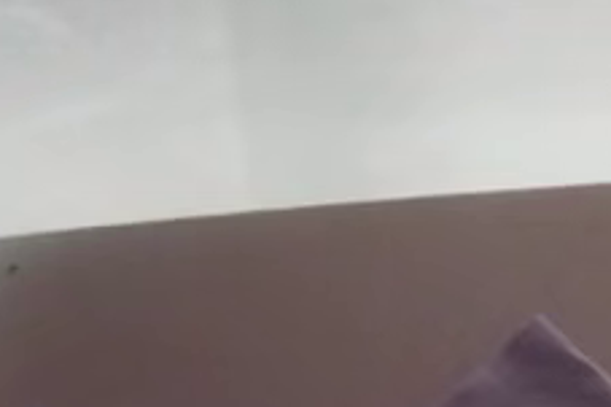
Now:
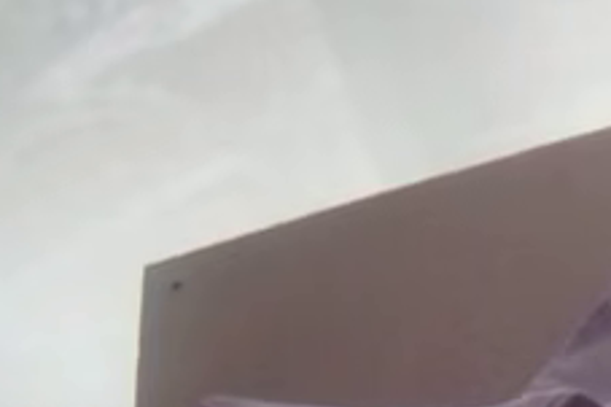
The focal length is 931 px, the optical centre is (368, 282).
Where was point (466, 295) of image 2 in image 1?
[318, 349]
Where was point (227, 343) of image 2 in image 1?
[56, 350]
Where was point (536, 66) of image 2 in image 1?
[438, 105]
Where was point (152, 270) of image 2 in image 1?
out of view
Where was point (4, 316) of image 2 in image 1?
out of view
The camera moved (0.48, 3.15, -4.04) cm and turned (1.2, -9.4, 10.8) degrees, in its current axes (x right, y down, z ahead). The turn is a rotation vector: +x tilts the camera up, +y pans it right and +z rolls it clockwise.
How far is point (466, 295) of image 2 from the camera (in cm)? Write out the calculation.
In image 1: (318, 349)
Lens distortion: small
Corrected for the turn = (318, 349) rotated by (-1.2, 9.4, -10.8) degrees = (486, 363)
Parallax in y = 363 - 295 = 68 px
Pixels from centre = 363 - 282 = 81 px
Depth = (focal length × move down - pixels from centre × move ahead) / parallax = (931 × 3.15 - 81 × (-4.04)) / 68 = (2932.65 - (-327.24)) / 68 = 3259.89 / 68 = 47.9 cm
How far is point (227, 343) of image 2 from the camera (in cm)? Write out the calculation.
In image 1: (56, 350)
Lens distortion: too large to triangulate
Depth ≈ 51.0 cm
